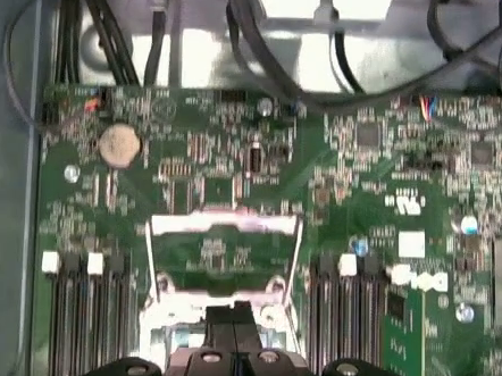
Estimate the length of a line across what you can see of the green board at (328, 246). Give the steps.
Real size ≈ 22.3 cm
Edge pixels: (37, 239), (491, 250)
Size in pixels = √((491 - 37)² + (250 - 239)²) = 454 px
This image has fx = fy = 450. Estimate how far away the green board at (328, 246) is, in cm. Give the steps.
Depth = focal length × real size / size in pixels = 450 × 22.3 / 454 = 22.1 cm
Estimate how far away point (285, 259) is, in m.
0.22
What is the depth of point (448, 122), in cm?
22.6
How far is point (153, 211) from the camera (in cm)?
22.1
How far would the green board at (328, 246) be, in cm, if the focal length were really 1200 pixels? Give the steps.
Depth = focal length × real size / size in pixels = 1200 × 22.3 / 454 = 58.9 cm
